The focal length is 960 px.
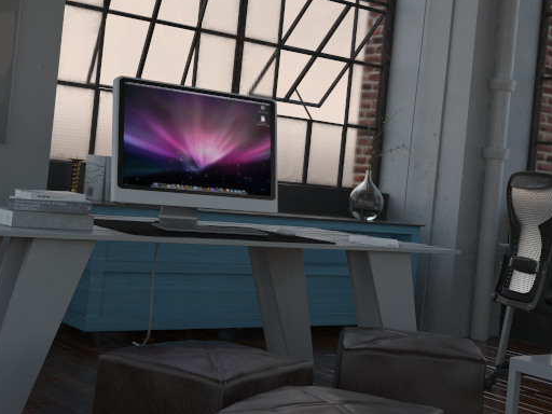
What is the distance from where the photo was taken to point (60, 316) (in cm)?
314

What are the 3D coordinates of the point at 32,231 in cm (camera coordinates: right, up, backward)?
(-74, -7, -302)

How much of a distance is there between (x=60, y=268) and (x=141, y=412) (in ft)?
2.28

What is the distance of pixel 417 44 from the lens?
6.59 meters

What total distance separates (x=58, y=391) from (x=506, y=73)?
363 centimetres

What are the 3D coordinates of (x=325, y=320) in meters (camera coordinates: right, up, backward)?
(0.30, -0.68, -5.74)

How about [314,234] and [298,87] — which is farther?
[298,87]

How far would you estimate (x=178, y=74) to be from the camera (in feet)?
19.8

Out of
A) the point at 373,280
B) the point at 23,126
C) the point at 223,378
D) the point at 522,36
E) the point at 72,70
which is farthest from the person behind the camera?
the point at 522,36

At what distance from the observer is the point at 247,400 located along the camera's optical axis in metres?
2.29

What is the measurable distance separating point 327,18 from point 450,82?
92cm

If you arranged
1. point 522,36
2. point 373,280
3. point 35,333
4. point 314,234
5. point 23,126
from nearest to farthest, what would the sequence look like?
point 35,333, point 373,280, point 314,234, point 23,126, point 522,36

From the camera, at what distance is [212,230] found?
3.59 m

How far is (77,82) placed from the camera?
18.2 ft

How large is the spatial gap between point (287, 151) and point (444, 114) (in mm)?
1085

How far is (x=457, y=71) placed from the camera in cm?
626

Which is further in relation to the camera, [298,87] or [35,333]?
[298,87]

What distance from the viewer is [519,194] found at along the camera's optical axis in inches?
187

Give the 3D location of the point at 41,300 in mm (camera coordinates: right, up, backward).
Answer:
(-728, -290, -3090)

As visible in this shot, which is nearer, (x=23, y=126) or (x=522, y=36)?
(x=23, y=126)

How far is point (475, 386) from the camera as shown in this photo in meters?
2.99

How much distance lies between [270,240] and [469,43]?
318cm

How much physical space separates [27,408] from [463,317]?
3.38 metres
